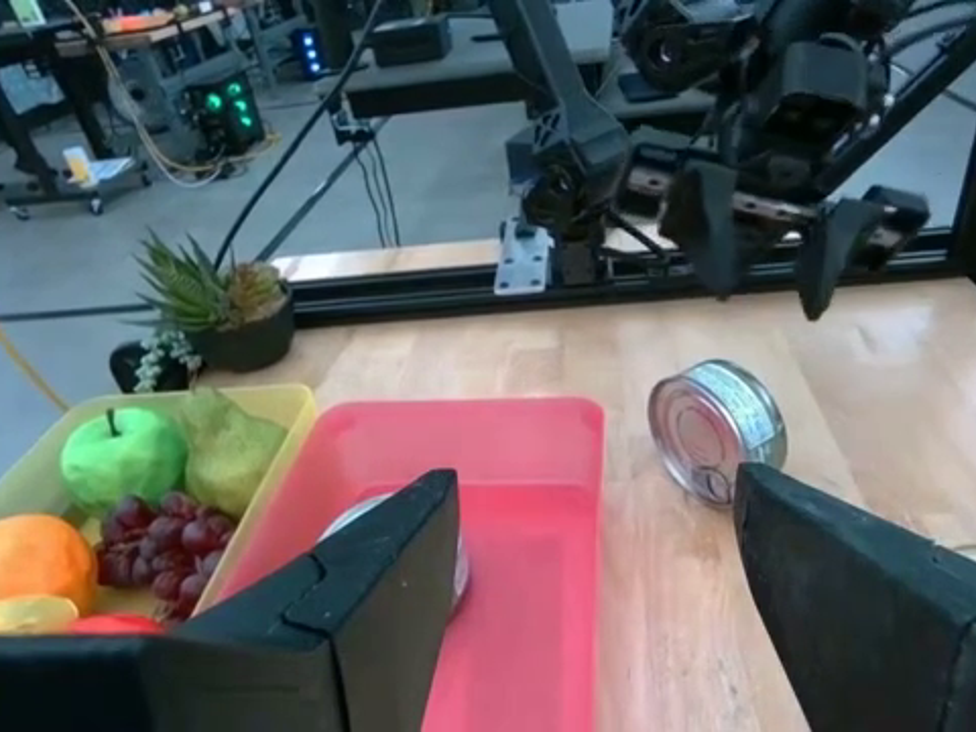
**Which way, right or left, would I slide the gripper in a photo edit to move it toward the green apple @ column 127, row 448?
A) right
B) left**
B) left

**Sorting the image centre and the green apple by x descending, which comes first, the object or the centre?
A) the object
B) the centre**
B) the centre

